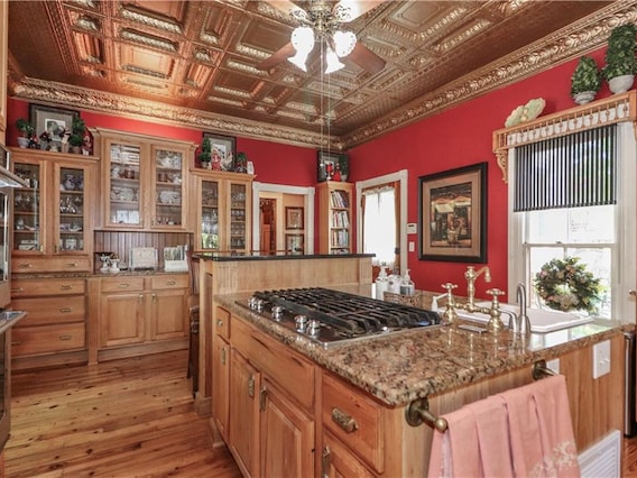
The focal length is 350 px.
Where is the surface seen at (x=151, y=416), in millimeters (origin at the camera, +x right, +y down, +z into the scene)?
(-1204, 1282, 2488)

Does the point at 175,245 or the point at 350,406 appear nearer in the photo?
the point at 350,406

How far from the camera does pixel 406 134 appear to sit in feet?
14.7

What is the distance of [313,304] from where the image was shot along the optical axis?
5.15 feet

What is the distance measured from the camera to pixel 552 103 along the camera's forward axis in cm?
299

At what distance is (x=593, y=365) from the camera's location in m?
1.22

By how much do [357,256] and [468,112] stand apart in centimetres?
224

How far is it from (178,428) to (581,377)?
91.1 inches

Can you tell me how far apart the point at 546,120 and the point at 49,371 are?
5005mm

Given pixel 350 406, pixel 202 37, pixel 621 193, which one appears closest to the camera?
pixel 350 406

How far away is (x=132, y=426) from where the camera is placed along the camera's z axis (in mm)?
2354

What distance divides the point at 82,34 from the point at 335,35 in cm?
235

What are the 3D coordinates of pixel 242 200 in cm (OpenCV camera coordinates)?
(-101, -51, 461)

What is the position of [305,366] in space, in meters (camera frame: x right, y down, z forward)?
(-0.04, 0.41, 1.13)

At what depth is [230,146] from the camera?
4820mm

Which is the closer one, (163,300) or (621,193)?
(621,193)

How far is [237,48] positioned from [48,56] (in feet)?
5.88

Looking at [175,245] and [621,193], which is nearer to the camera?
[621,193]

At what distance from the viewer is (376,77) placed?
373cm

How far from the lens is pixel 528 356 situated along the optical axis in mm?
976

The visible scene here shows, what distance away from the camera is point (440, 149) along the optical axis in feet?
13.1

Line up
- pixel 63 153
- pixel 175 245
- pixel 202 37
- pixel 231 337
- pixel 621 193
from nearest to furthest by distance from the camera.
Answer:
pixel 231 337, pixel 621 193, pixel 202 37, pixel 63 153, pixel 175 245

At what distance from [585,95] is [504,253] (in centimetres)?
140
